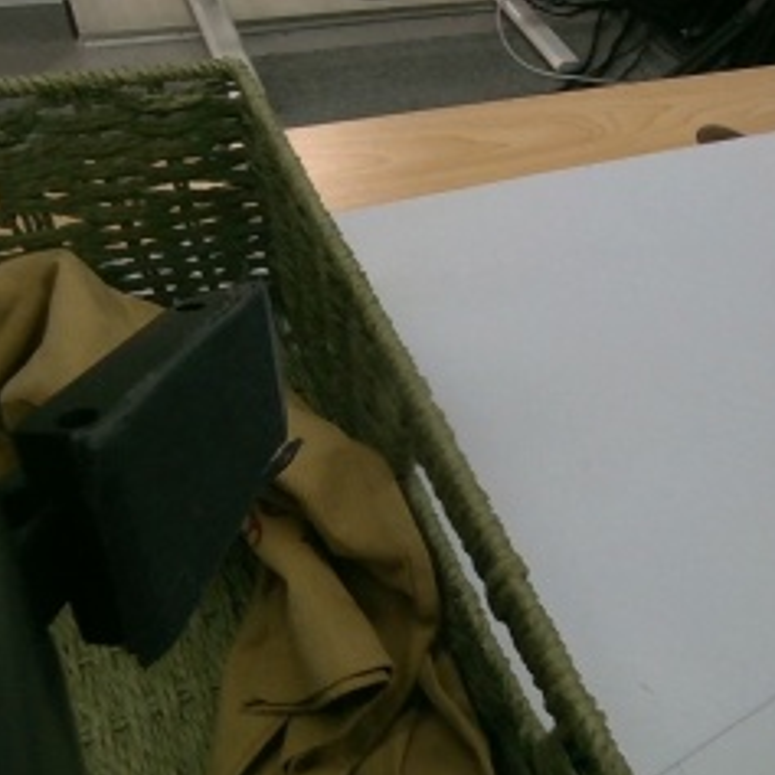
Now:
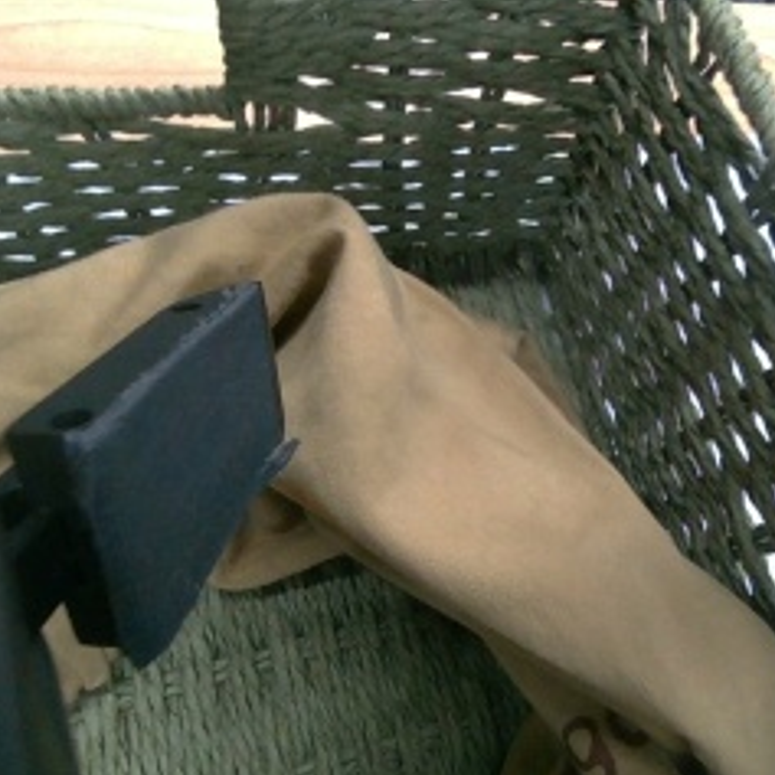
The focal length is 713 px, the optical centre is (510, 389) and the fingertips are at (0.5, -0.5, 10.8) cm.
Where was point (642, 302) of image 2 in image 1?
[327, 319]
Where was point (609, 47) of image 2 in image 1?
[246, 145]
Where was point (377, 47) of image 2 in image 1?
[88, 168]
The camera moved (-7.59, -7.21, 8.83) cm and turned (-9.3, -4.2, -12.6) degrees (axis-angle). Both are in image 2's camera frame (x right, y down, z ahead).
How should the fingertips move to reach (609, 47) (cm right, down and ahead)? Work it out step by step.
Same point in image 1: (246, 145)
Lens distortion: small
With the camera's turn undone = (246, 145) rotated by (9.3, 4.2, 12.6) degrees = (361, -36)
Shift in x = 361 - 609 = -248 px
Pixels from centre = 361 - 510 = -149 px
Depth = (focal length · move right - pixels from centre · move ahead) / shift = (713 · (-7.59) - (-149) · 8.83) / (-248) = (-5411.67 - (-1315.67)) / (-248) = -4096 / (-248) = 16.5 cm
Right of the camera = (x - centre x) · depth / focal length = (609 - 510) · 16.5 / 713 = 2.3 cm
Down from the camera = (y - centre y) · depth / focal length = (47 - 389) · 16.5 / 713 = -7.9 cm
From the fingertips = (right, down, depth) - fingertips = (2.3, -7.9, 16.5) - (0.5, -0.5, 10.8) = (1.8, -7.4, 5.7) cm
Is that point where the fingertips would close? no
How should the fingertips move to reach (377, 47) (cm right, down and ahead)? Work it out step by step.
Same point in image 1: (88, 168)
Lens distortion: small
With the camera's turn undone = (88, 168) rotated by (9.3, 4.2, 12.6) degrees = (199, -42)
Shift in x = 199 - 377 = -178 px
Pixels from centre = 199 - 510 = -311 px
Depth = (focal length · move right - pixels from centre · move ahead) / shift = (713 · (-7.59) - (-311) · 8.83) / (-178) = (-5411.67 - (-2746.13)) / (-178) = -2665.54 / (-178) = 15.0 cm
Right of the camera = (x - centre x) · depth / focal length = (377 - 510) · 15.0 / 713 = -2.8 cm
Down from the camera = (y - centre y) · depth / focal length = (47 - 389) · 15.0 / 713 = -7.2 cm
From the fingertips = (right, down, depth) - fingertips = (-2.8, -7.2, 15.0) - (0.5, -0.5, 10.8) = (-3.3, -6.7, 4.2) cm
Is that point where the fingertips would close? no
